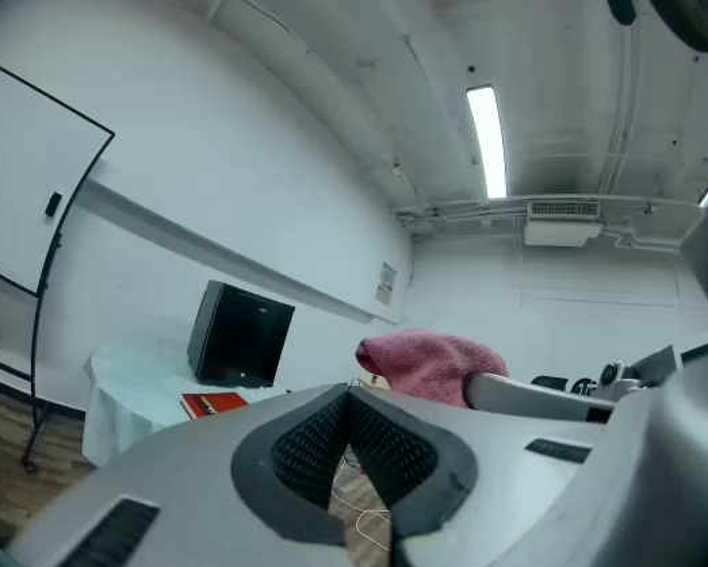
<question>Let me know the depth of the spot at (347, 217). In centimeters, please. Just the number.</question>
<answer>210.0</answer>
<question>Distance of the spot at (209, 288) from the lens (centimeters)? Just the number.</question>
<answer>95.2</answer>
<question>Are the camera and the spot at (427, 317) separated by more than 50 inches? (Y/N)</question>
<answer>Y</answer>
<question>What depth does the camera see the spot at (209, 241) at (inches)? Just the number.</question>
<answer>43.7</answer>
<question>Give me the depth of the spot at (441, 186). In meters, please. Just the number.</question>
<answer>2.344</answer>
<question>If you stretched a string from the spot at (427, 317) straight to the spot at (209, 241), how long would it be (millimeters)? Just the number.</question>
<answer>2866</answer>
